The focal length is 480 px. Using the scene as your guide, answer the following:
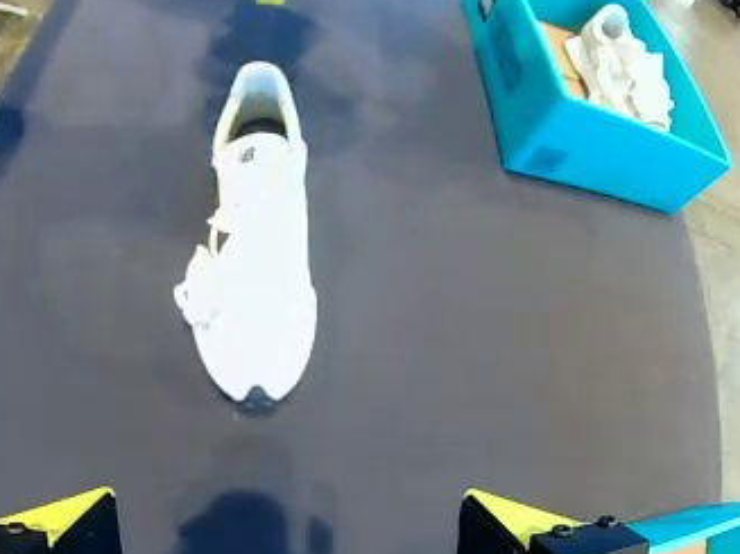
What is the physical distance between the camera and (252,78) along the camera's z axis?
1.426 ft

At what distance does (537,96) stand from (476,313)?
0.805 ft

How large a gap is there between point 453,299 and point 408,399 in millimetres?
111

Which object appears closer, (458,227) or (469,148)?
(458,227)

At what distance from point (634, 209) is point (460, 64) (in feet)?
1.016

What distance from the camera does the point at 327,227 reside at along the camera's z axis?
18.45 inches

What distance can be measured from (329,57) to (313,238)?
0.876 ft

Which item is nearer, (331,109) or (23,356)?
(23,356)

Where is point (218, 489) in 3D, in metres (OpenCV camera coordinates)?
(-0.123, 0.177, 0.354)

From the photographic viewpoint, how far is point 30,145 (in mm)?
434

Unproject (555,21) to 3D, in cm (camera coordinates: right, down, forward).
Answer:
(34.2, -45.3, 71.3)

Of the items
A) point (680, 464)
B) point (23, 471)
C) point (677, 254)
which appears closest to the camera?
point (23, 471)

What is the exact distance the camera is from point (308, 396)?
1.317 ft

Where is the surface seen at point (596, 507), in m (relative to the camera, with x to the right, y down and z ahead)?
(0.249, 0.231, 0.421)

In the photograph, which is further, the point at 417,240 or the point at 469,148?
the point at 469,148

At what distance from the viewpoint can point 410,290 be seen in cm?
46.2

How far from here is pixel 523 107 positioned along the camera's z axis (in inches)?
19.92

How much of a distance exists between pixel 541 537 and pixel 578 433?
0.425 m

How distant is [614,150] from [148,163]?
51.9 cm

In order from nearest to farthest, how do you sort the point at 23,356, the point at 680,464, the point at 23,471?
1. the point at 23,471
2. the point at 23,356
3. the point at 680,464

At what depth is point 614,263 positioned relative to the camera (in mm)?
542

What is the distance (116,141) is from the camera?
457 millimetres

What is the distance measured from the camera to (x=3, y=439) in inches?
12.49
